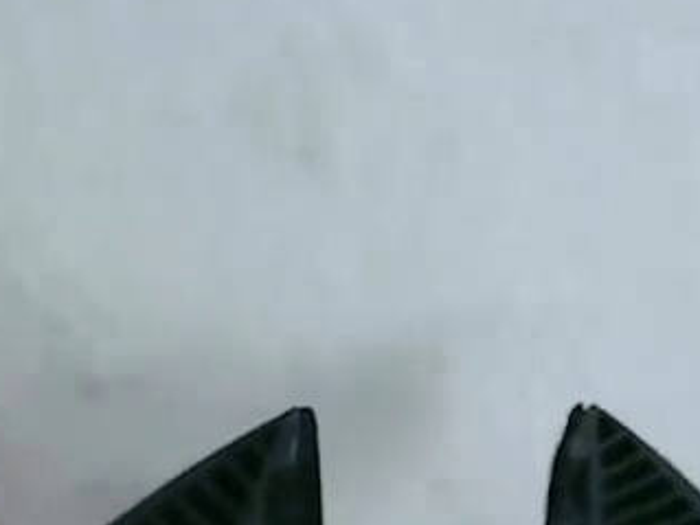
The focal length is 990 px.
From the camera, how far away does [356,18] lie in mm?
151

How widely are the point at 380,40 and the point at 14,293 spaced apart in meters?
0.067

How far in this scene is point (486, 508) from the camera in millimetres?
151

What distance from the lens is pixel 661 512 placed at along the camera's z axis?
0.103m

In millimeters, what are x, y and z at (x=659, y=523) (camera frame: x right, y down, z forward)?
(32, 27, 101)

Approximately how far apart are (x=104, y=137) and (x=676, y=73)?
87 millimetres

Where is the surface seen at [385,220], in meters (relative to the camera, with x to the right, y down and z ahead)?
(0.005, -0.006, 0.151)

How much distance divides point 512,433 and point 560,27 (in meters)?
0.062

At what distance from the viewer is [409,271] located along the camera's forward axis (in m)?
0.151

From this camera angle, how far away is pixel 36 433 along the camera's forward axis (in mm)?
151

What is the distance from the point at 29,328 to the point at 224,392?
1.21 inches

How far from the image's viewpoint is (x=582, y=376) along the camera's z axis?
0.495ft

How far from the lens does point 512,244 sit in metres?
0.151

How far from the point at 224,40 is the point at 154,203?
0.027 m

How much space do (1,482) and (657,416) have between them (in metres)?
0.101

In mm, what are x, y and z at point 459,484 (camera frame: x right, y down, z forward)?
(17, 34, 151)

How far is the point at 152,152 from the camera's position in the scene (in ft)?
0.496

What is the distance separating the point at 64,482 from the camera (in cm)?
15.1
